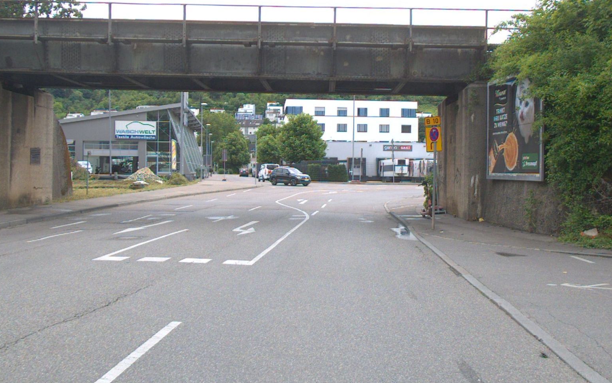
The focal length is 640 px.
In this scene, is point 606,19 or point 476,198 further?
point 476,198

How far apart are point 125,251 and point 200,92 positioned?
46.0 feet

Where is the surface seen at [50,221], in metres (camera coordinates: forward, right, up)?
(21.46, -8.54, -0.96)

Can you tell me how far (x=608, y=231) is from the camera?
14034 mm

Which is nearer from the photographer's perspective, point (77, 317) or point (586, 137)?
point (77, 317)

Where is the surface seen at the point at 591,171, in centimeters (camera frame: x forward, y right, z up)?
(1463, 658, 44)

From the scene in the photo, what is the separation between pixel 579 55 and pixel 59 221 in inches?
652

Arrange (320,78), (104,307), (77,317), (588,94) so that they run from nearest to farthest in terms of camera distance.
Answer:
(77,317)
(104,307)
(588,94)
(320,78)

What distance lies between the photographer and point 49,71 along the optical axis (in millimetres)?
21553

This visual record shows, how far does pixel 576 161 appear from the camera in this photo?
48.5ft

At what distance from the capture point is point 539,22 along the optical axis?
17727 millimetres

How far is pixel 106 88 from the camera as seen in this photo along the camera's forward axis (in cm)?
2553

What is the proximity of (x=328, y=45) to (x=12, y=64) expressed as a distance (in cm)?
1072

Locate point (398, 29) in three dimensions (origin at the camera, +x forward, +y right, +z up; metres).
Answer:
(21.11, 3.08, 5.13)

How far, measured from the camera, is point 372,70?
69.5 feet

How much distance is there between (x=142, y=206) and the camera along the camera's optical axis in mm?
28846

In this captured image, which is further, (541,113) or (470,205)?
(470,205)

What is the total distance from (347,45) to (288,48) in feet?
6.67

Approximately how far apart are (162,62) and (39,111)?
22.8 ft

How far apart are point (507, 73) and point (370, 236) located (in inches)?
228

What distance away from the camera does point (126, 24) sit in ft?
69.6

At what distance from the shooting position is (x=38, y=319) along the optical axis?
6.80 metres

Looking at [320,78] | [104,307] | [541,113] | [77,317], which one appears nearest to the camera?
[77,317]
